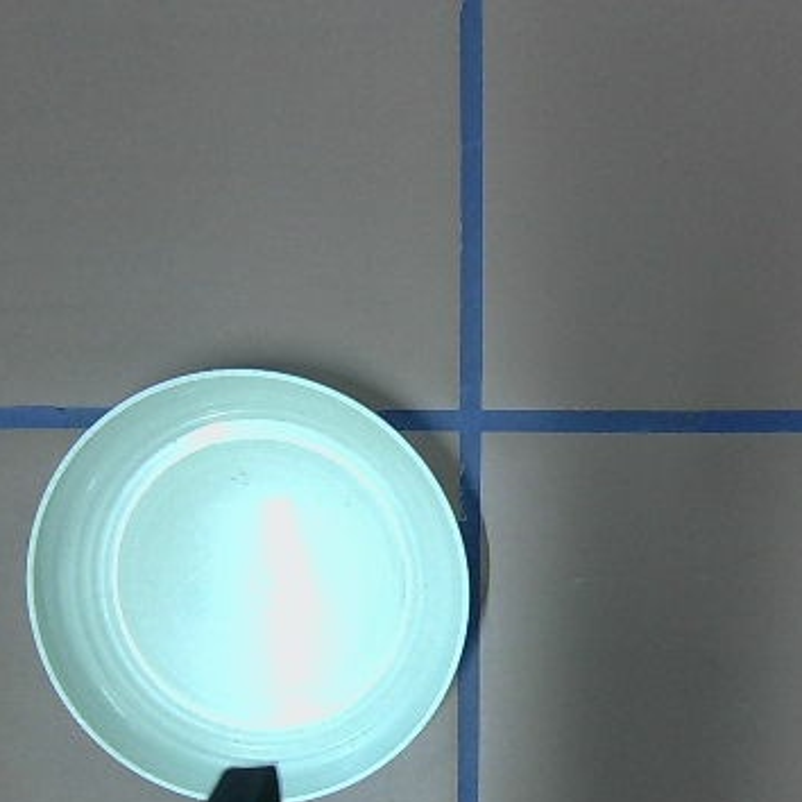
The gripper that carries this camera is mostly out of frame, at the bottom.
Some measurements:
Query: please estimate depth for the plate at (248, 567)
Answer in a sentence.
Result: It's 48.9cm away.
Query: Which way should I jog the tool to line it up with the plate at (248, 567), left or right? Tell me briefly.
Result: Looks like left.
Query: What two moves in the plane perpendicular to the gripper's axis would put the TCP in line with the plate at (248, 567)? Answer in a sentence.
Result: Shift 14.5cm left and 4.2cm down.
